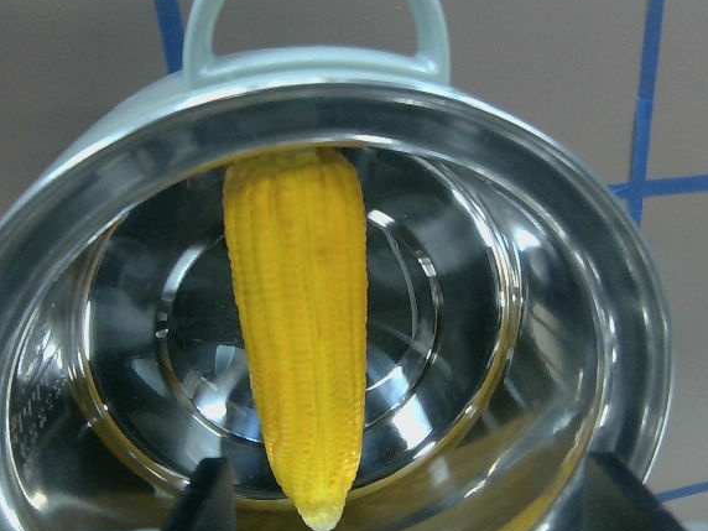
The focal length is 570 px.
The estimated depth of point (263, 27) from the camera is 255 mm.
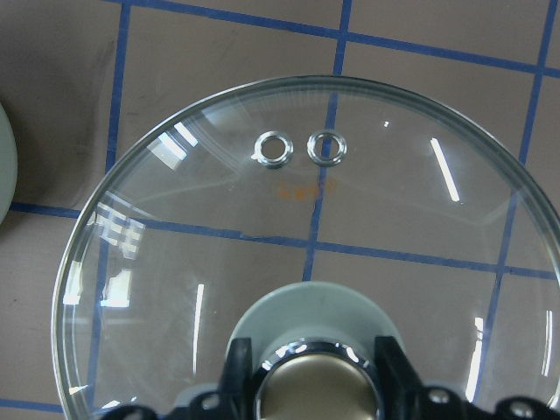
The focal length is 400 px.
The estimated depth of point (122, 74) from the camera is 439 mm.
